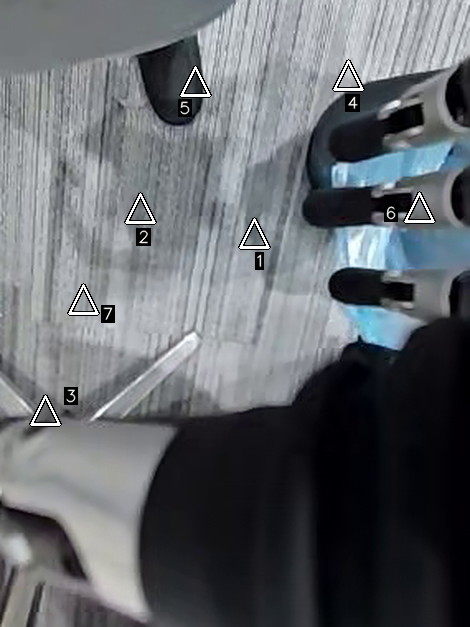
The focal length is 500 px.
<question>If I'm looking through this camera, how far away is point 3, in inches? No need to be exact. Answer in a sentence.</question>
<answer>Point 3 is at a depth of 28 inches.</answer>
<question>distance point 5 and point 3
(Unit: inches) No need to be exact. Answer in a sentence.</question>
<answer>Point 5 and point 3 sit about 19 inches from each other.</answer>
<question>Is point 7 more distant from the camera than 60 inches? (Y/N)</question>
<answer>N</answer>
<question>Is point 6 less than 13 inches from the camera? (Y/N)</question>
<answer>Y</answer>
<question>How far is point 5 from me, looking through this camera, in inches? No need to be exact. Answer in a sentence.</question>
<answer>Point 5 is at a depth of 20 inches.</answer>
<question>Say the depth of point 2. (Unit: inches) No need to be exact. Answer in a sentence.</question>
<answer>Point 2 sits 23 inches from the camera.</answer>
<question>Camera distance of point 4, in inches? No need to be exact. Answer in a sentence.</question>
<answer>From the lens, point 4 is about 21 inches away.</answer>
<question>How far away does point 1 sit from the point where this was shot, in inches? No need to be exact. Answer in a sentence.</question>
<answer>The scene depth at point 1 is 24 inches.</answer>
